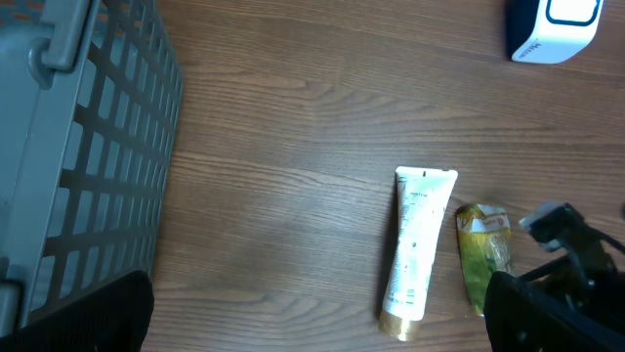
**Question:** Quick one: lateral offset from the jaws to the tube at pixel [424, 184]? I need it in inches. A rough figure will do. Tell me briefly.
**Answer:** From here, 5 inches right.

**Question:** How far is the tube at pixel [424, 184] beyond where the jaws currently end, along the gripper axis? I need it in inches. A rough figure will do. Tell me briefly.
**Answer:** 11 inches.

